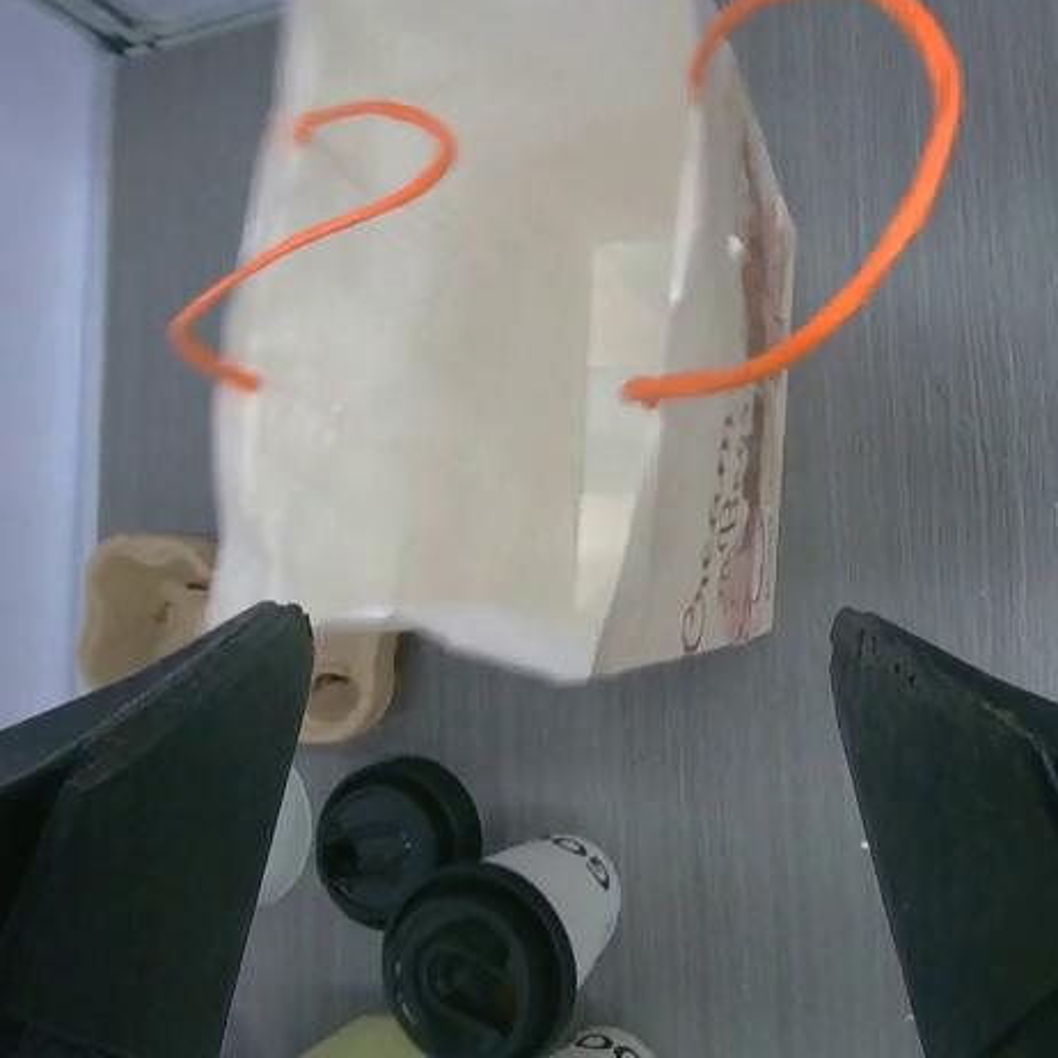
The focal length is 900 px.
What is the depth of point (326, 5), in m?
0.264
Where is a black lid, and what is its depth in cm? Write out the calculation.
Location: (399, 818)
Opposite edges: (323, 882), (458, 784)
Apparent size = √((458 − 323)² + (882 − 784)²) = 167 px
Real size ≈ 8.7 cm
Depth = focal length × real size ÷ apparent size = 900 × 8.7 ÷ 167 = 46.9 cm
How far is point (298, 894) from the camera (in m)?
0.547
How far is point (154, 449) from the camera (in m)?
0.613
